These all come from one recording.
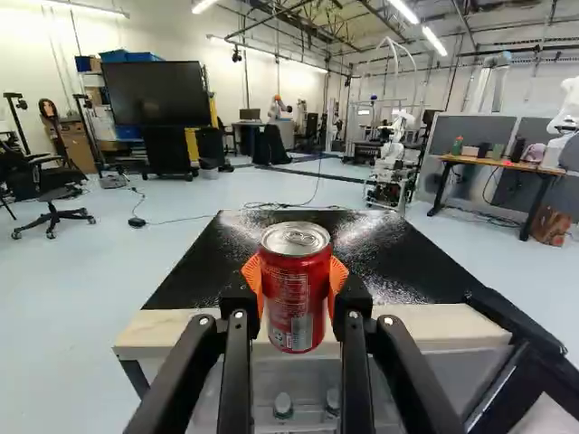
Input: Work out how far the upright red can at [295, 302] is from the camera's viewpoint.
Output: approximately 0.17 metres
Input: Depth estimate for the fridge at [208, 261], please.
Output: approximately 0.36 metres
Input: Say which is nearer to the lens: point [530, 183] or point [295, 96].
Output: point [530, 183]
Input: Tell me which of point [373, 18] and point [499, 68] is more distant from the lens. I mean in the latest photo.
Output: point [373, 18]
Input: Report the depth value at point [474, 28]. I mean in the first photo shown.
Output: approximately 5.82 metres
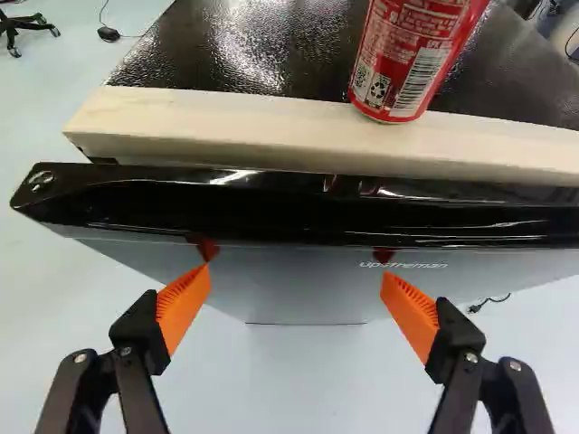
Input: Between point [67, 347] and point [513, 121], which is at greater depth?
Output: point [67, 347]
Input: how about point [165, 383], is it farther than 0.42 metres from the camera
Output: yes
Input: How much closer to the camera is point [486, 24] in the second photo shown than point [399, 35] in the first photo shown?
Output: 5.93 metres
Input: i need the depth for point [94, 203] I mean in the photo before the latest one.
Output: approximately 2.83 metres
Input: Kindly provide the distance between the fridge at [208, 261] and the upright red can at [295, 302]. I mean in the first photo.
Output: approximately 0.24 metres
